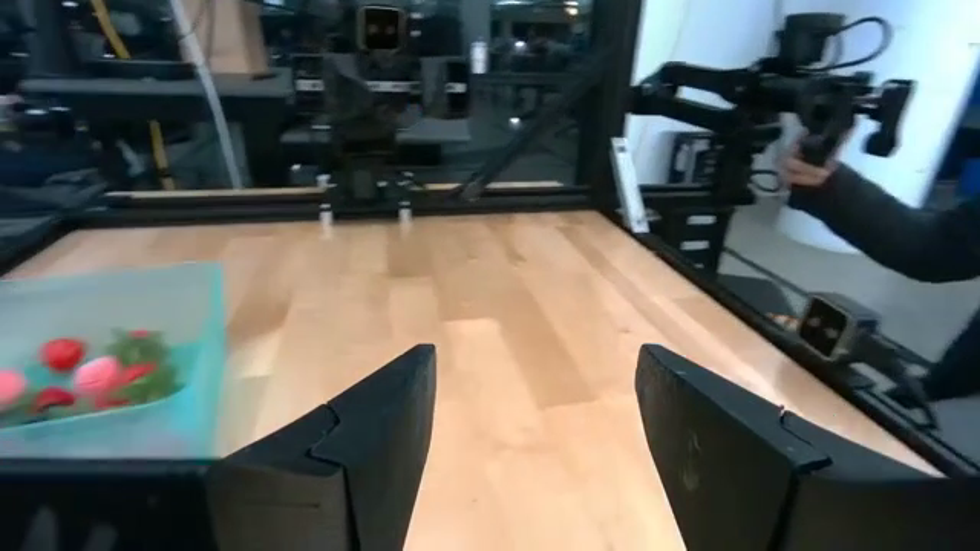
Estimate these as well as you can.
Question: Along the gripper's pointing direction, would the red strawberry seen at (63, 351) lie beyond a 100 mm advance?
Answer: Yep

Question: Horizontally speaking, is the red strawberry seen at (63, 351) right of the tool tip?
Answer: Nope

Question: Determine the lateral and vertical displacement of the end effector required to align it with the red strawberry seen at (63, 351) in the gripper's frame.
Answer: Left: 336 mm and down: 121 mm

